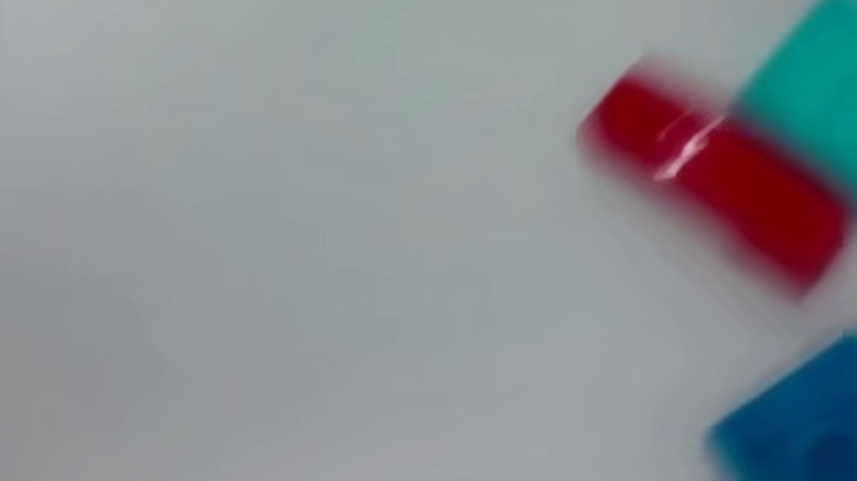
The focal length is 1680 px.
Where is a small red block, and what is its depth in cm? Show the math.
Position in the image: (705, 157)
Edges: (610, 96), (840, 252)
Size in pixels = √((840 − 610)² + (252 − 96)²) = 278 px
Actual size ≈ 4.8 cm
Distance from the camera = focal length × actual size / size in pixels = 1680 × 4.8 / 278 = 29.0 cm
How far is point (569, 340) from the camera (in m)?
0.298
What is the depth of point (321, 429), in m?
0.295
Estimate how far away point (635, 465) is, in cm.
28.8
